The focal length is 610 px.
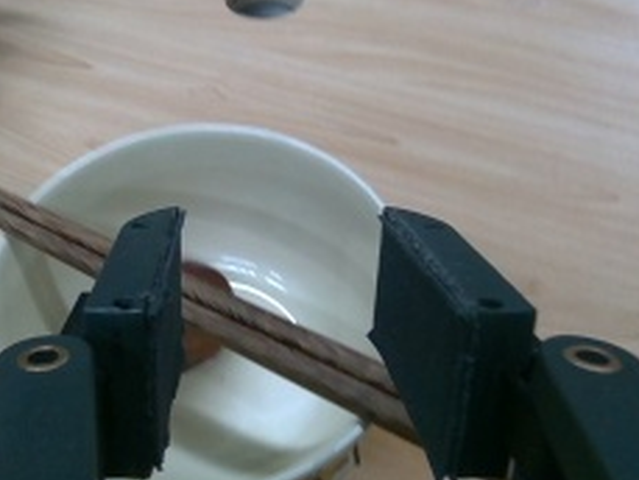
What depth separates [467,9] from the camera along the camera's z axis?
375 mm

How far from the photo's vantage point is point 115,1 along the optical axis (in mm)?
370

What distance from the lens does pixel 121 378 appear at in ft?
0.234

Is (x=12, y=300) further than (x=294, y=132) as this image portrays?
No

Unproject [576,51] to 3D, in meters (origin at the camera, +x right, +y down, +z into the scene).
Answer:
(0.139, -0.104, 0.351)

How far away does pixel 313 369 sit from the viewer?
132 mm

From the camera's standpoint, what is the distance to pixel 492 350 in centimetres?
7.5

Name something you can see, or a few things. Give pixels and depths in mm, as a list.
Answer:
- cream bowl [255, 182]: 209 mm

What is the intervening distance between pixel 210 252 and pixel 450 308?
160 millimetres

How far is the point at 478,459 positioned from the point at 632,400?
2.1 centimetres

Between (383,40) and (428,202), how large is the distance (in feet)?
0.405

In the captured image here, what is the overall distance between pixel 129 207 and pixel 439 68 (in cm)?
20.3

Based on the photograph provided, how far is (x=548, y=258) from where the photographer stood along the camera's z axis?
0.863 feet

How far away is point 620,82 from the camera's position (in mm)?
337

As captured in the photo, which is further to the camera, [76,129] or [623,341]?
[76,129]

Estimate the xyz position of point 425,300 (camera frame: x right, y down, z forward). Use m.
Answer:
(0.014, 0.008, 0.086)

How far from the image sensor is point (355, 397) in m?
0.123

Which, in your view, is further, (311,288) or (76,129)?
(76,129)
